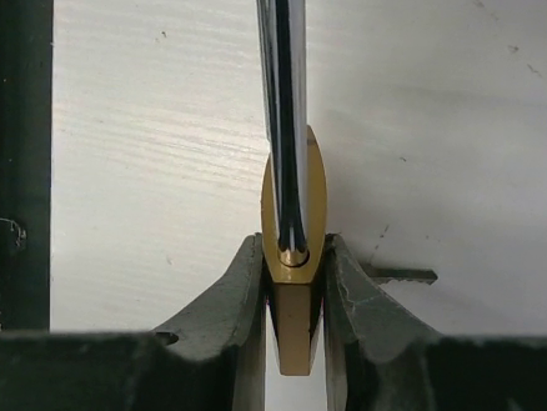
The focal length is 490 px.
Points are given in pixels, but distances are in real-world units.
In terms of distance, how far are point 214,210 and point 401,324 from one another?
0.11 meters

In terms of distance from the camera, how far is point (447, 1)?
0.481 ft

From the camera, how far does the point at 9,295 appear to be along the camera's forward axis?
235 mm

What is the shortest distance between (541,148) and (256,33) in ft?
0.33

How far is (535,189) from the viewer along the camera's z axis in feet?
0.50

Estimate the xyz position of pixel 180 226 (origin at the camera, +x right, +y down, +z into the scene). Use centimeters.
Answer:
(-3.5, 0.8, 18.7)

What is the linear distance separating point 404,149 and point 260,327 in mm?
98

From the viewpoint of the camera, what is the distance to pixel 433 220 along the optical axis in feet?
0.53

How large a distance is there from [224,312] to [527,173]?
0.376ft

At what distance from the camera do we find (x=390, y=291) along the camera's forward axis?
0.564 feet

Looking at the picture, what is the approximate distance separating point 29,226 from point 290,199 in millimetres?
171

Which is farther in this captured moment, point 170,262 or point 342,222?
point 170,262

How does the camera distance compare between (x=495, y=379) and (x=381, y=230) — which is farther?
(x=381, y=230)

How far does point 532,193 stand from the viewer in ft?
0.50

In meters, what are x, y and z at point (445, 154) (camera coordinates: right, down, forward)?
(0.057, -0.017, 0.157)

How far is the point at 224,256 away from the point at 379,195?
6.2cm

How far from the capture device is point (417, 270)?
167 millimetres

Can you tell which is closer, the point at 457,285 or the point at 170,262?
the point at 457,285

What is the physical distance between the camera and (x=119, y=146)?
0.18 metres

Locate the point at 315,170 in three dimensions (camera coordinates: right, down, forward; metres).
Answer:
(0.010, -0.008, 0.113)

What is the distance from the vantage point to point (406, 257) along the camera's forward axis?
6.60 inches

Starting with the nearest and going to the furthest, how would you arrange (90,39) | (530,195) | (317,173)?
(317,173)
(530,195)
(90,39)

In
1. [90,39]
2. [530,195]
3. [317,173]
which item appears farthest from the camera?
[90,39]
